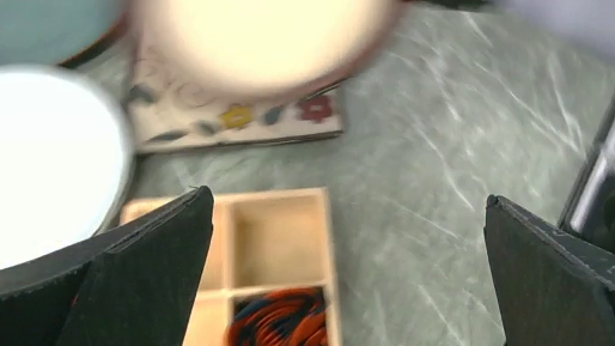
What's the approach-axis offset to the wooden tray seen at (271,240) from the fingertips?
About 120mm, forward only.

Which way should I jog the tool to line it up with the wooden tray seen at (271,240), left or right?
Left, no doubt.

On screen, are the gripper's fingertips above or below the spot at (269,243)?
The gripper's fingertips appear above the spot at (269,243) in the image.

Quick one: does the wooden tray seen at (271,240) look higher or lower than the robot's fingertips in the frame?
In the frame, the wooden tray seen at (271,240) appears lower than the robot's fingertips.

